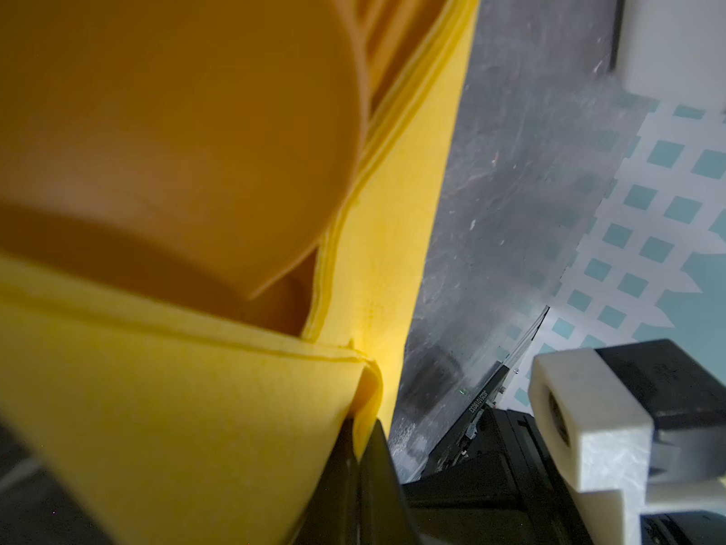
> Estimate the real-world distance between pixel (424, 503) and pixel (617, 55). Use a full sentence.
Going straight from pixel (424, 503) to pixel (617, 55) covers 23.3 cm.
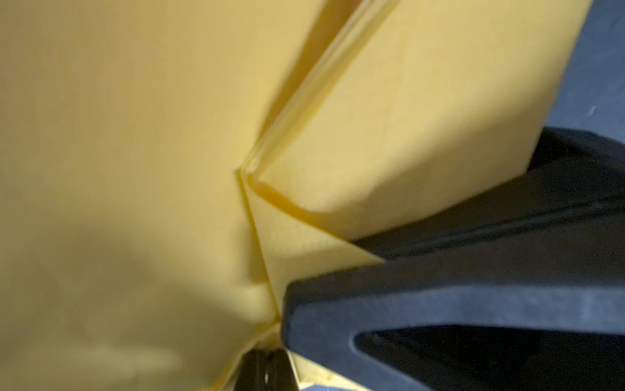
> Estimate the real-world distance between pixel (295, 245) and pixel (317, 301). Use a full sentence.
Going straight from pixel (295, 245) to pixel (317, 301) covers 1.2 cm.
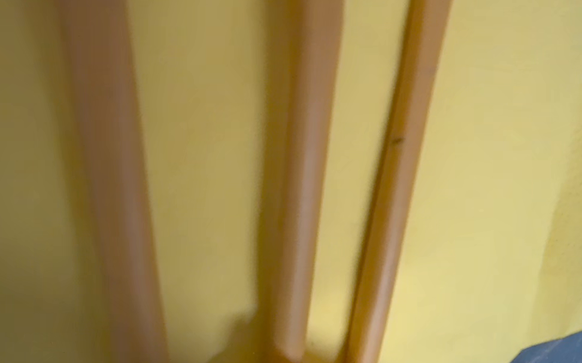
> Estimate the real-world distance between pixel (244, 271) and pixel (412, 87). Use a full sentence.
Going straight from pixel (244, 271) to pixel (412, 87) covers 4.5 cm.
